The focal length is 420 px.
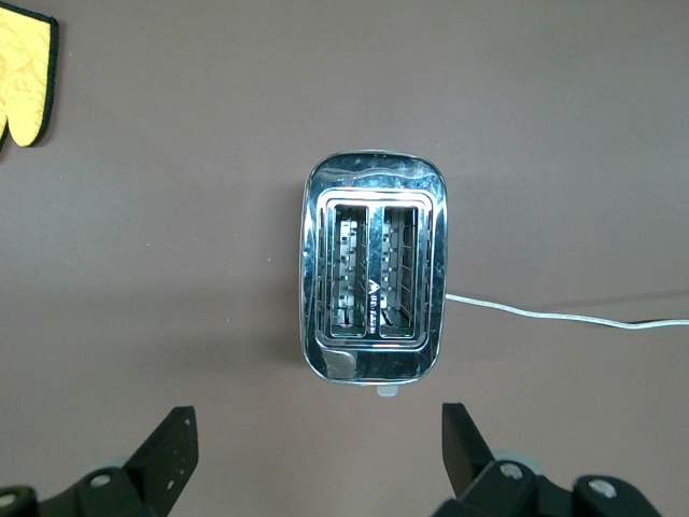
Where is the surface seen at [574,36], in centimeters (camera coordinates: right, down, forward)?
(33.4, -33.0, 60.7)

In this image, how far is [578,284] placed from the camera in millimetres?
631

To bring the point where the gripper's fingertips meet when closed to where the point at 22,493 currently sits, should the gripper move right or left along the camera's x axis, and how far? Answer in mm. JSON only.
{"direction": "left", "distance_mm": 67}

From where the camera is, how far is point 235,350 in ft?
2.049

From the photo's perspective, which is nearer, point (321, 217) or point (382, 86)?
point (321, 217)

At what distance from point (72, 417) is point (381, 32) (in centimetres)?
73.4

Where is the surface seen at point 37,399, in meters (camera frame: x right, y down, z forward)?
(-0.465, 0.209, 0.620)

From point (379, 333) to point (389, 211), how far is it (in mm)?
137

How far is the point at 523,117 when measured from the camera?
613mm

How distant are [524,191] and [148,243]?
563 mm

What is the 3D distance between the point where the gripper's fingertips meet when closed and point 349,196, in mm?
296

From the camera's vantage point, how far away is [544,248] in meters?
0.627

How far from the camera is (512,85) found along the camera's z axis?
2.000 feet

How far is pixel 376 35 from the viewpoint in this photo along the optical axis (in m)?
0.600

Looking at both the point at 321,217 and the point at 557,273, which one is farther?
the point at 557,273

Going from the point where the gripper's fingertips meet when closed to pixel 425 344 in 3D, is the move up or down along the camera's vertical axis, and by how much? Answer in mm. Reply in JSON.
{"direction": "down", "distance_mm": 31}

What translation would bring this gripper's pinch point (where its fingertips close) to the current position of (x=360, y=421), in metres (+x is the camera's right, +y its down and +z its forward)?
(0.031, 0.188, 0.473)

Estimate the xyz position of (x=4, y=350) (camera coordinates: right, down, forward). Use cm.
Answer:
(-50.7, 13.4, 61.2)

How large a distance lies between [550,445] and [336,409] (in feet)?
1.118

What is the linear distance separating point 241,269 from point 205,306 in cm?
7.8

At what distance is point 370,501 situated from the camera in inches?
25.42

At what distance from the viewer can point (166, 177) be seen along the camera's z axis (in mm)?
605

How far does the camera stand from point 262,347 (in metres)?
0.625

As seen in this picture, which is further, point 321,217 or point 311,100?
point 311,100

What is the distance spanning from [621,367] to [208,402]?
639 mm
